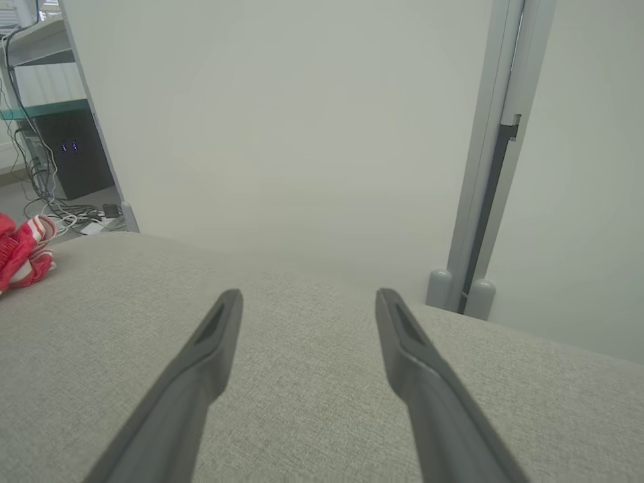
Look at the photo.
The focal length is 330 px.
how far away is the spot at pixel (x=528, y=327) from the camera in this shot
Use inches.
22.7
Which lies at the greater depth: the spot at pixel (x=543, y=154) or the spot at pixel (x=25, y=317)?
spot at pixel (x=543, y=154)
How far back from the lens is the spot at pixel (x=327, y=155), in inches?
25.3
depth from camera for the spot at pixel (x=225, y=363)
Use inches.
3.1
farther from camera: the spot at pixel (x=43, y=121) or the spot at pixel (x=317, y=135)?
spot at pixel (x=43, y=121)
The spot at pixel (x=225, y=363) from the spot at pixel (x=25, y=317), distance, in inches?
13.8
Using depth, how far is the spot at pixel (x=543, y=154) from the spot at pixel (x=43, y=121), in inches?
80.4
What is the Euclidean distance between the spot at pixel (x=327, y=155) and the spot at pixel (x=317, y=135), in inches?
1.6
